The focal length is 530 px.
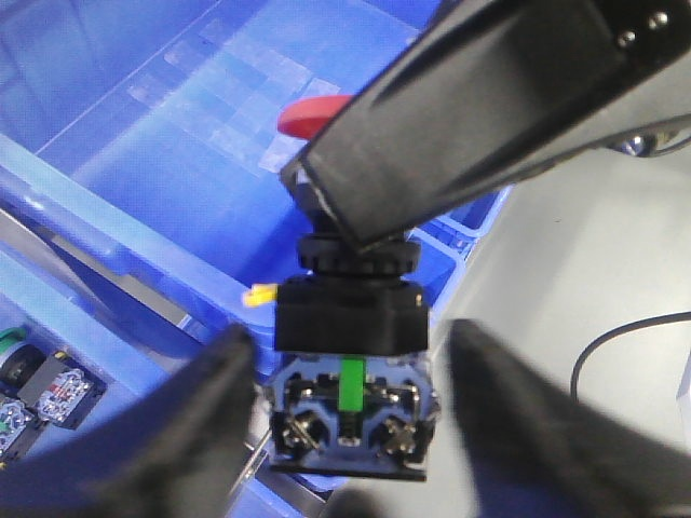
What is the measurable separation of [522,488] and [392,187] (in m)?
0.05

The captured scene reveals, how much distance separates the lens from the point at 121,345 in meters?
0.25

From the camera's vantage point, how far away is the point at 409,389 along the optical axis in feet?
0.36

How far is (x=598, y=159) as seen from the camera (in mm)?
1594

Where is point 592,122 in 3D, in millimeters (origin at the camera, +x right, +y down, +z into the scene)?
(42, -19, 90)

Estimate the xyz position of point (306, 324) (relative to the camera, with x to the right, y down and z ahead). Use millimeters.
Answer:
(-8, 19, 111)

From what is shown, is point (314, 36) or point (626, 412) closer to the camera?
point (314, 36)

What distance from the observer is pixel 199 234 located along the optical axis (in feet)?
1.50

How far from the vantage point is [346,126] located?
9.6cm

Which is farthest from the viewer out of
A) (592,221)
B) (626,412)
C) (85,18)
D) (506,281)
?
(592,221)

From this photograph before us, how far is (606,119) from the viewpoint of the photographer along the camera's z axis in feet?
0.30

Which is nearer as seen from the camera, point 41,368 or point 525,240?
point 41,368

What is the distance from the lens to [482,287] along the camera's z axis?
1372mm

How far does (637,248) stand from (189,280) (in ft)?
4.78

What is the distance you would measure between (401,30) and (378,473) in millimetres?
573

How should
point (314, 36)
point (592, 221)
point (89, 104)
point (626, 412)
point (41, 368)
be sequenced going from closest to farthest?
point (41, 368)
point (89, 104)
point (314, 36)
point (626, 412)
point (592, 221)

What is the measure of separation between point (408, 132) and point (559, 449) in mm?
54

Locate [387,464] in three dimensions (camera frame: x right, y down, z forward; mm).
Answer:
(8, 47, 110)

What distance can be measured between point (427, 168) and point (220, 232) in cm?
39.2

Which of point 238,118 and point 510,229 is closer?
point 238,118

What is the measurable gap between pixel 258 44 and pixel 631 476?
1.859 feet

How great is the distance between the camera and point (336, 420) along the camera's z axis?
0.362 feet

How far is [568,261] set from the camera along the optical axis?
55.70 inches
